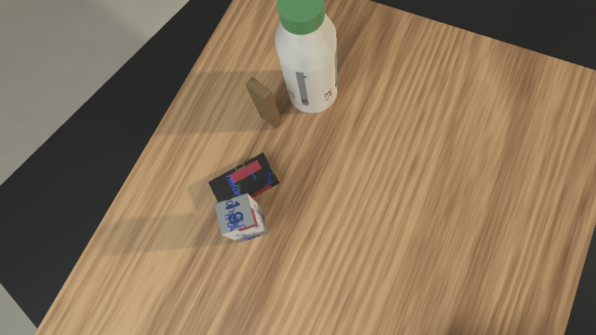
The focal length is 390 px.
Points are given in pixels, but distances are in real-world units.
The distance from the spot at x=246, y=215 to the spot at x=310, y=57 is 11.9 cm.
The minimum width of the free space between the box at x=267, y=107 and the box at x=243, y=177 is 2.7 cm.
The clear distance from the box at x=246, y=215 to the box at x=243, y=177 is 0.6 cm.
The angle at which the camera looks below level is 72 deg.
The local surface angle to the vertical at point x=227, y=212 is 90 deg.
